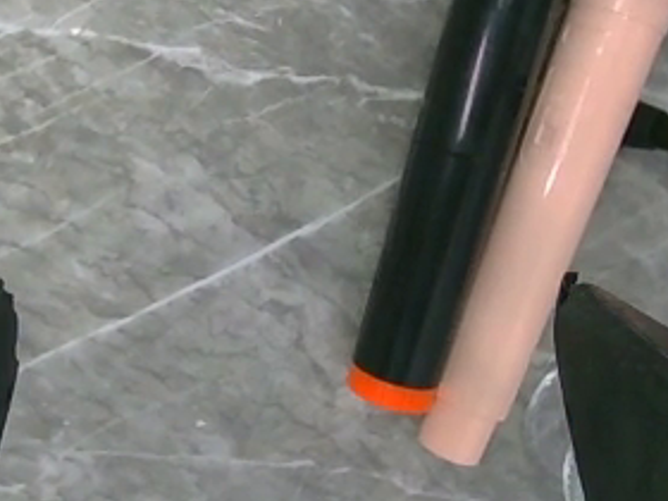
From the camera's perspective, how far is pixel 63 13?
30.8cm

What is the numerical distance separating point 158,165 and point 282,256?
0.184 ft

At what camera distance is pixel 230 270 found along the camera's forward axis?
342 mm

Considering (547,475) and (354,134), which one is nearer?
(354,134)

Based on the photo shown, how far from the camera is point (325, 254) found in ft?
1.147

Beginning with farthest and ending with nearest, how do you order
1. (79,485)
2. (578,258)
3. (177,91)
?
1. (578,258)
2. (79,485)
3. (177,91)

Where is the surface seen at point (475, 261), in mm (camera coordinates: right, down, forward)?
(50, 3, 333)

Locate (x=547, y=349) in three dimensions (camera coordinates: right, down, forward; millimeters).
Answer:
(85, 39, 382)

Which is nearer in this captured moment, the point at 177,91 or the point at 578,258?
the point at 177,91

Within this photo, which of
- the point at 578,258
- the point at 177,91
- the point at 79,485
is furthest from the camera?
the point at 578,258

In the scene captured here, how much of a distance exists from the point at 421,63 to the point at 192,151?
90 mm

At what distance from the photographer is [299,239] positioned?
0.346m

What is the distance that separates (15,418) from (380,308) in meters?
0.135

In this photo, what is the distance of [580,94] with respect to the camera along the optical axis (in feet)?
1.060

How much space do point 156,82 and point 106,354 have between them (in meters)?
0.099

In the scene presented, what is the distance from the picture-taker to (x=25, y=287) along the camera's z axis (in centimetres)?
32.5

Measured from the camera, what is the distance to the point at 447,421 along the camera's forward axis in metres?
0.349

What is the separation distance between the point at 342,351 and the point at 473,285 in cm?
5.7

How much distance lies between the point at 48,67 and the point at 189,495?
165 millimetres

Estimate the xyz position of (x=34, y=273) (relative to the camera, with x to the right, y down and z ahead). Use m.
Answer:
(-0.104, 0.008, 0.325)

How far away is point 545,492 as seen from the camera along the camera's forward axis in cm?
39.5

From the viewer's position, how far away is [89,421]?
1.119 ft

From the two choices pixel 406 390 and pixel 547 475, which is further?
pixel 547 475
